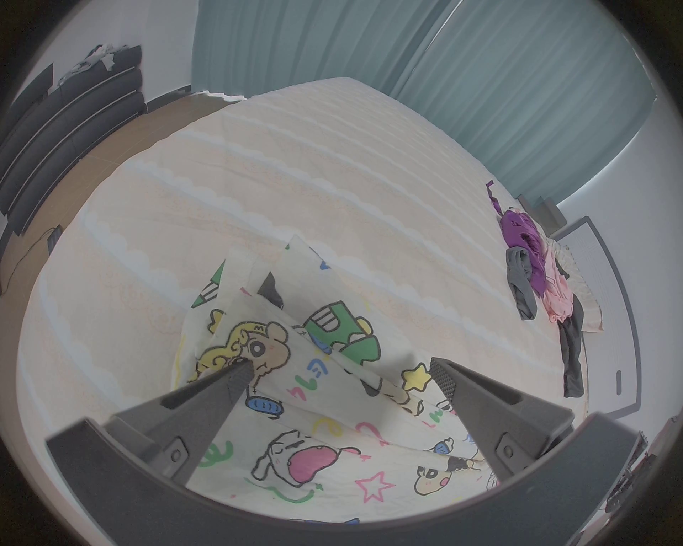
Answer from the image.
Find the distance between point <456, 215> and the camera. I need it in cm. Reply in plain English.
Judging by eye, point <456, 215> is 27.6 centimeters from the camera.

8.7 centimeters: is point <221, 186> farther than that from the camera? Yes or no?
Yes.

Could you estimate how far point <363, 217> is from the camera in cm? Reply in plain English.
The z-distance from the camera to point <363, 217> is 18.1 centimeters.

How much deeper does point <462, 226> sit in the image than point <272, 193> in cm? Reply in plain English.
With point <272, 193> set to zero depth, point <462, 226> sits at 11.5 centimeters.

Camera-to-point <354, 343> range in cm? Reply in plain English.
The distance from the camera to point <354, 343> is 10.6 centimeters.

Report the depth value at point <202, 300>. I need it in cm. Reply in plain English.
The distance between the lens and point <202, 300> is 9.5 centimeters.

